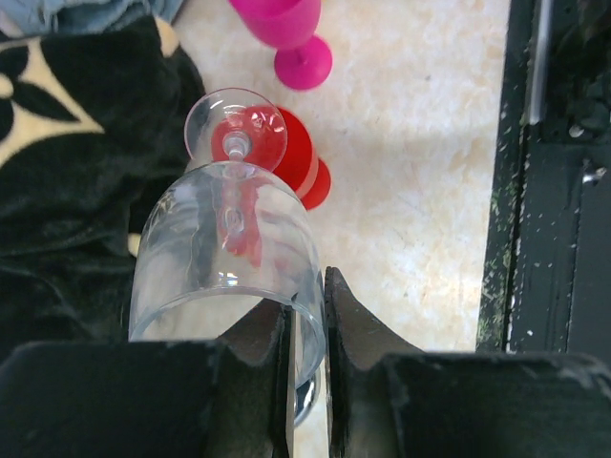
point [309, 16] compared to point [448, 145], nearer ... point [309, 16]
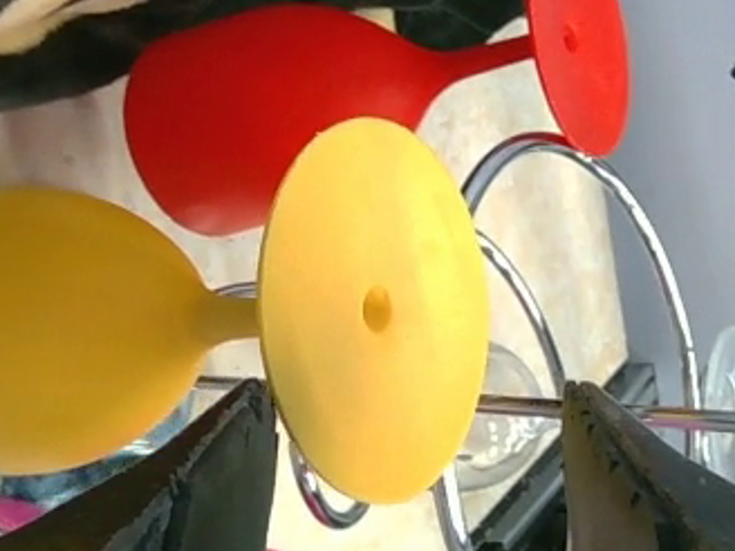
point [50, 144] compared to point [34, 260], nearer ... point [34, 260]
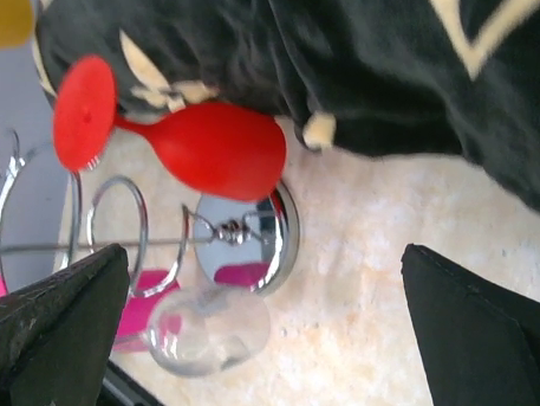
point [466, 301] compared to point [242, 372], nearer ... point [466, 301]
